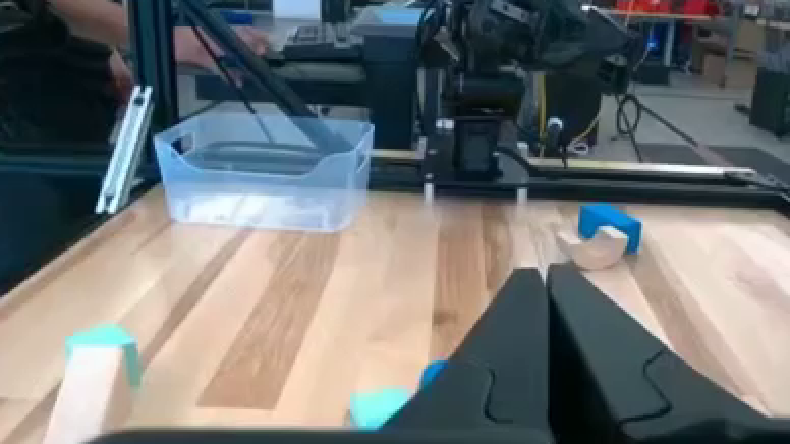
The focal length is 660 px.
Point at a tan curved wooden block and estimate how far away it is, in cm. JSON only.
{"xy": [597, 251], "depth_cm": 60.2}
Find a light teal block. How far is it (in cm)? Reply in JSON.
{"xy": [104, 335], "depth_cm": 38.8}
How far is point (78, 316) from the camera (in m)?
0.460
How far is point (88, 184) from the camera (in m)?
0.720
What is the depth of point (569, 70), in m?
0.602
